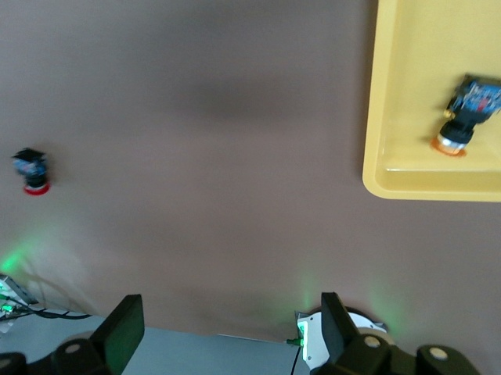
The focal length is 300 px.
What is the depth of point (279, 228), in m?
0.501
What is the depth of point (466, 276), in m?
0.490
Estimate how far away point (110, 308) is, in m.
0.897
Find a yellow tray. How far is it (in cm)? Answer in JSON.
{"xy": [408, 94], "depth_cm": 31.9}
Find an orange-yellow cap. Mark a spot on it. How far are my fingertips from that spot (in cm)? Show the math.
Where the fingertips would meet: pixel (232, 298), depth ≈ 16.4 cm
Orange-yellow cap: pixel (449, 147), depth ≈ 31.6 cm
Forward = object depth - fingertip depth = 31.6 - 16.4 = 15.2 cm
Right of the fingertips ≈ 21.9 cm
Down from the fingertips ≈ -10.4 cm
Total distance = √(forward² + right² + down²) = √(15.2² + 21.9² + (-10.4)²) = 28.6 cm
